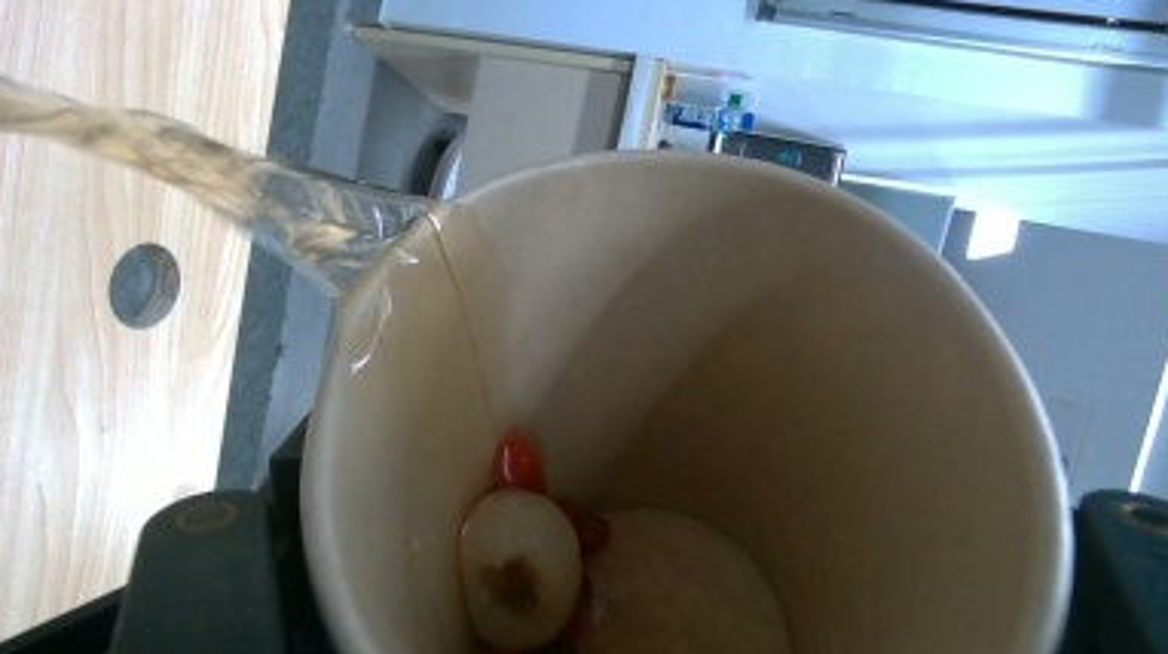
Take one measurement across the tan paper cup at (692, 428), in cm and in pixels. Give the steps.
True span ≈ 7.6 cm
Opposite edges: (313, 426), (1047, 431)
Apparent span = √((1047 - 313)² + (431 - 426)²) = 734 px
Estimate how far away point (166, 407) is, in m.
0.411
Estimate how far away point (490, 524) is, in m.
0.110
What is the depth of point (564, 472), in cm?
14.6
